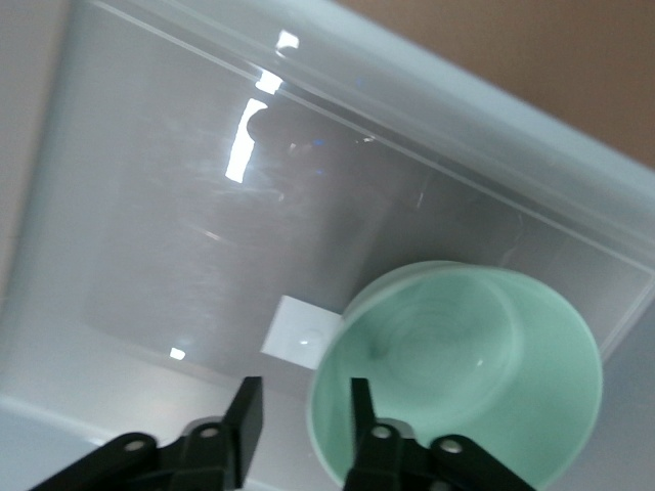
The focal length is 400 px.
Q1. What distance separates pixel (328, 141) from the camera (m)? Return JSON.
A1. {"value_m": 0.176}

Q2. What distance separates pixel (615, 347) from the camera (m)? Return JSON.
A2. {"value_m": 0.208}

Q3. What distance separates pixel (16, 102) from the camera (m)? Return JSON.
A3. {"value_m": 0.172}

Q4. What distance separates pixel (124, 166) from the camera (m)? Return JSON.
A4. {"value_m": 0.180}

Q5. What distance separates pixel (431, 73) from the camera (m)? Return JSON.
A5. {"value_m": 0.166}

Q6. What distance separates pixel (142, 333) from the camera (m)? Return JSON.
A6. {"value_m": 0.208}

